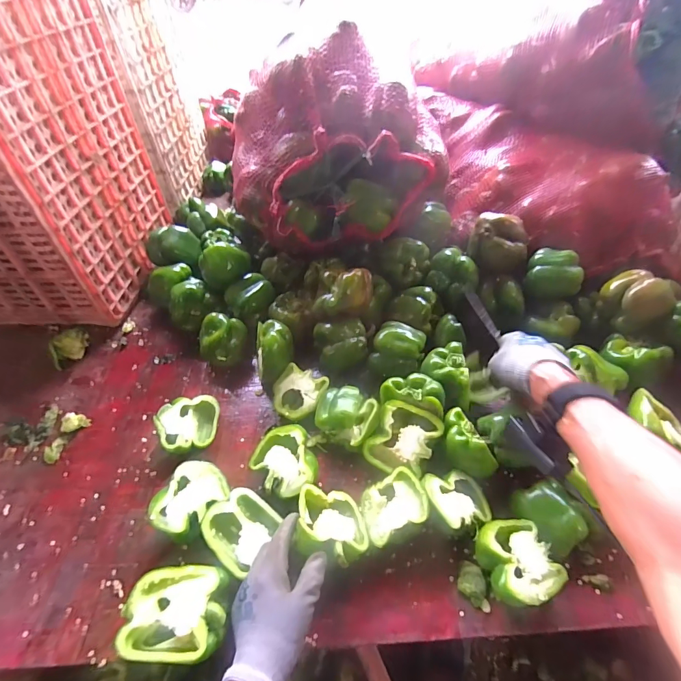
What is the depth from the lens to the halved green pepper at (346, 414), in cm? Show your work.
Opposite edges: (348, 385), (348, 449)
Actual span parallel to the image plane ≈ 9.1 cm
Span in pixels = 449 − 385 = 64 px
Focal length ≈ 390 px
Distance from the camera = focal length × actual span / span in pixels = 390 × 9.1 / 64 = 55.5 cm
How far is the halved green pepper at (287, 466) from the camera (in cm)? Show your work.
Opposite edges: (283, 425), (283, 499)
Actual span parallel to the image plane ≈ 9.6 cm
Span in pixels = 499 − 425 = 74 px
Distance from the camera = focal length × actual span / span in pixels = 390 × 9.6 / 74 = 50.6 cm
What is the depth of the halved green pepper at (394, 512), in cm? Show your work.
Opposite edges: (363, 518), (425, 493)
Actual span parallel to the image plane ≈ 7.8 cm
Span in pixels = √((425 − 363)² + (518 − 493)²) = 67 px
Distance from the camera = focal length × actual span / span in pixels = 390 × 7.8 / 67 = 45.4 cm
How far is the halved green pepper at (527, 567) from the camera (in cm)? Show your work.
Opposite edges: (488, 522), (546, 603)
Actual span parallel to the image plane ≈ 10.8 cm
Span in pixels = √((546 − 488)² + (603 − 522)²) = 100 px
Distance from the camera = focal length × actual span / span in pixels = 390 × 10.8 / 100 = 42.1 cm
